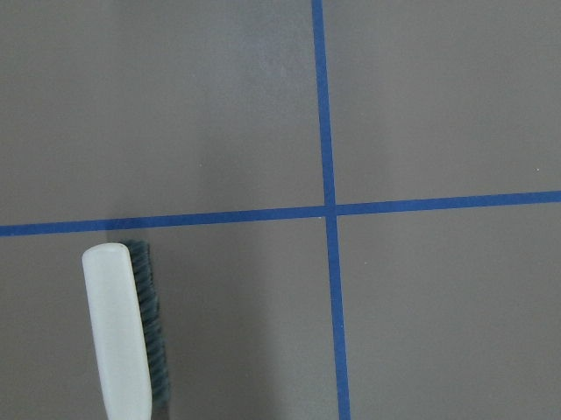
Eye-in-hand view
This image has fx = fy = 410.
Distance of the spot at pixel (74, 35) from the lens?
It's roughly 381 mm from the lens.
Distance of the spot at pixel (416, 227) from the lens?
It's roughly 355 mm from the lens.
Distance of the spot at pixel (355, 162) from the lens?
It's roughly 361 mm from the lens.
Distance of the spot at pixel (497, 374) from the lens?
It's roughly 344 mm from the lens.
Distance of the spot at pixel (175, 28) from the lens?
It's roughly 376 mm from the lens.
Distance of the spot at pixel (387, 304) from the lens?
It's roughly 352 mm from the lens.
